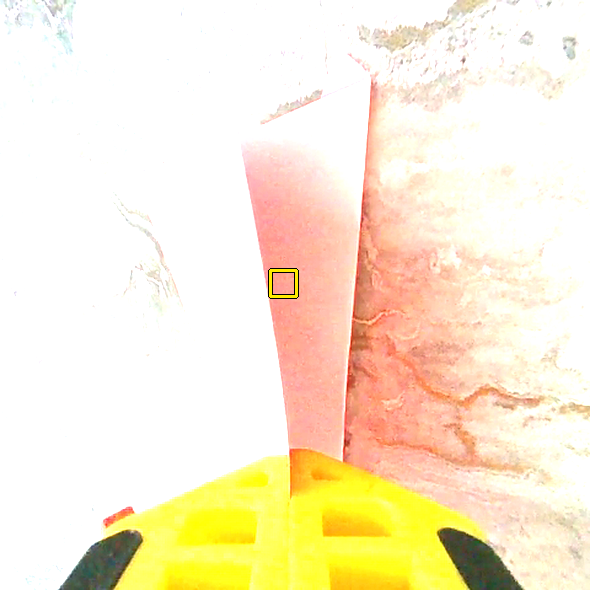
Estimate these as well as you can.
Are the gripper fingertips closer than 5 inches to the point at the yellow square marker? Yes
